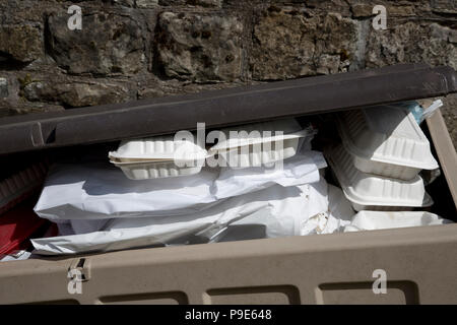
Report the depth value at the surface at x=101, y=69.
116.0 cm
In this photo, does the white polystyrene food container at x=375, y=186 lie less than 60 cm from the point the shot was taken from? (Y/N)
N
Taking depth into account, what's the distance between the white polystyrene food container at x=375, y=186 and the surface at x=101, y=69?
52.6 cm
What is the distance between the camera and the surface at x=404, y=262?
86.9 cm
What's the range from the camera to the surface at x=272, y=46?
115.9 cm
